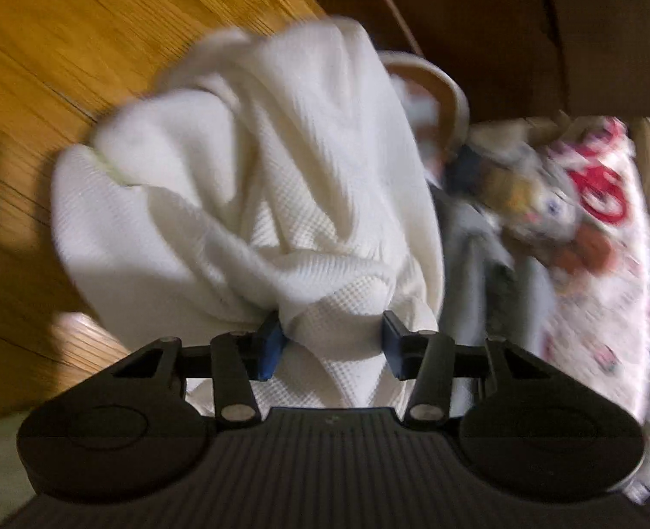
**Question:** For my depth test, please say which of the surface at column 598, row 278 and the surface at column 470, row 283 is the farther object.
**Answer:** surface at column 598, row 278

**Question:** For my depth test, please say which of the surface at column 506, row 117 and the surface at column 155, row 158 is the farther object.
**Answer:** surface at column 506, row 117

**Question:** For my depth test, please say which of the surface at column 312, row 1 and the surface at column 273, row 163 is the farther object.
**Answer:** surface at column 312, row 1

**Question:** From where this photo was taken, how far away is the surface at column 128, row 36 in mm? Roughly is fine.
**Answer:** 129

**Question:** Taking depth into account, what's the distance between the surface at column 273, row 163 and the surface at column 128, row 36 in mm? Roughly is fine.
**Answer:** 140

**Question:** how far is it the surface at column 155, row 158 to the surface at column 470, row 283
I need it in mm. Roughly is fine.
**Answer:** 317

